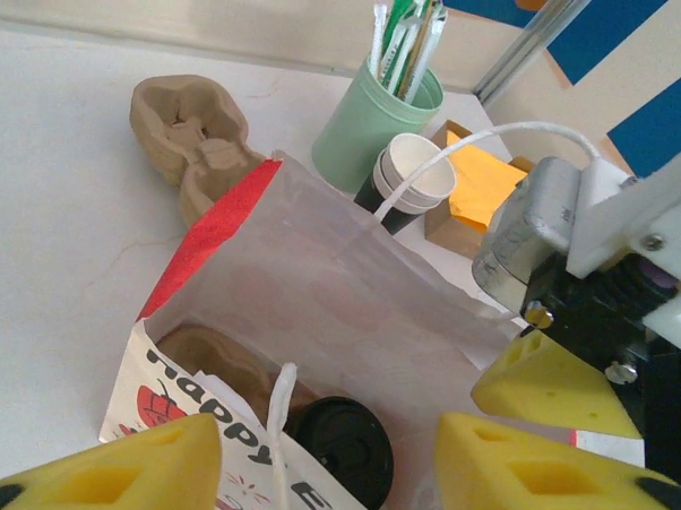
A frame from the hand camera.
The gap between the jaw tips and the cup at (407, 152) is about 0.435 m.
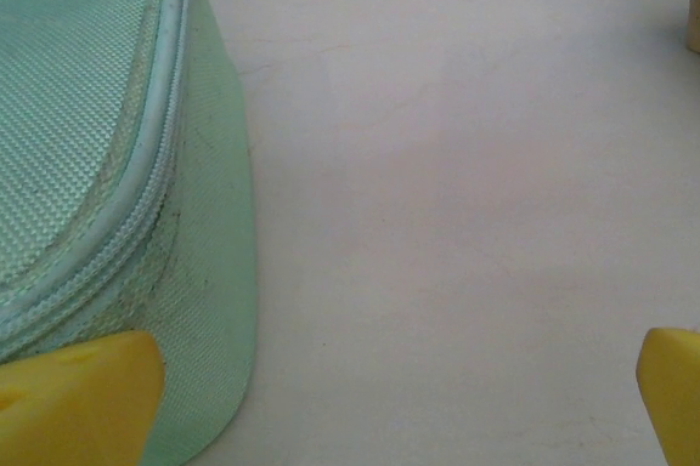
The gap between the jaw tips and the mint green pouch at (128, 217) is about 0.059 m.
